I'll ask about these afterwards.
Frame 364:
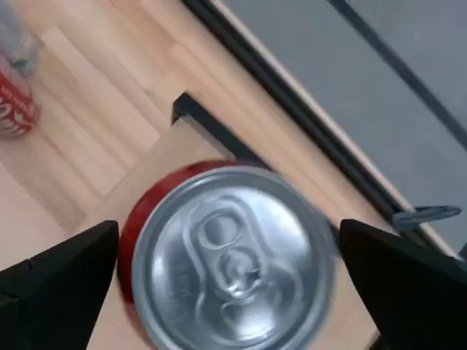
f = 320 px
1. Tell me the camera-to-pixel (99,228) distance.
Close to 3.7 inches.
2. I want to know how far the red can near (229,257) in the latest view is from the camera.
The depth is 3.9 inches.
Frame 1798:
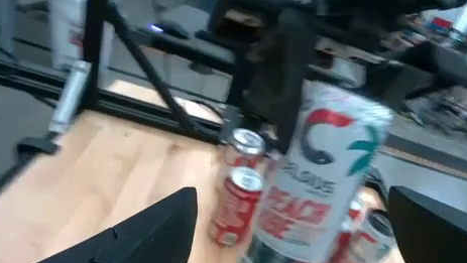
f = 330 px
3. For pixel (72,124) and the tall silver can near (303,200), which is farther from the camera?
That's pixel (72,124).
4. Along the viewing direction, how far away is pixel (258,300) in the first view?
3.9 inches or so.
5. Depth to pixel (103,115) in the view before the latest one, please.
Close to 13.3 inches.
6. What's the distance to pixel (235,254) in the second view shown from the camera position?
About 20.4 inches.
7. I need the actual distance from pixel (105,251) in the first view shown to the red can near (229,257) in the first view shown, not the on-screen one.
It's about 1.5 inches.
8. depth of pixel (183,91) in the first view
Looks like 14.4 inches.
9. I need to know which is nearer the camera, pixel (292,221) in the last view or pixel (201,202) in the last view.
It looks like pixel (292,221) in the last view is nearer.
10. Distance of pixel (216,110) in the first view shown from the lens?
14.7 inches or so.
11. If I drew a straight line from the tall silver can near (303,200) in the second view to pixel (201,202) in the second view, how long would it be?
I'd say 16.7 inches.
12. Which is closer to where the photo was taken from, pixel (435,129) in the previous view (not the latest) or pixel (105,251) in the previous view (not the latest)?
pixel (105,251) in the previous view (not the latest)
